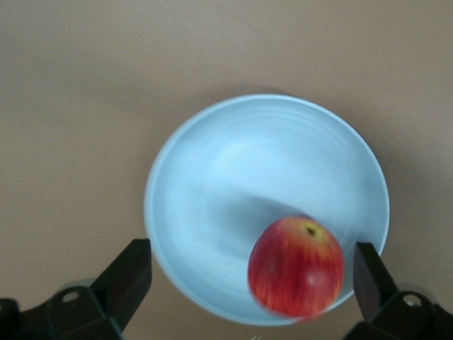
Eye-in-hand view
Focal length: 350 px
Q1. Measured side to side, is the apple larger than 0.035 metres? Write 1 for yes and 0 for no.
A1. 1

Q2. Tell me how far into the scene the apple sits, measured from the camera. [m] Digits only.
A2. 0.247

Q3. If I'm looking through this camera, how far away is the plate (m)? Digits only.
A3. 0.295

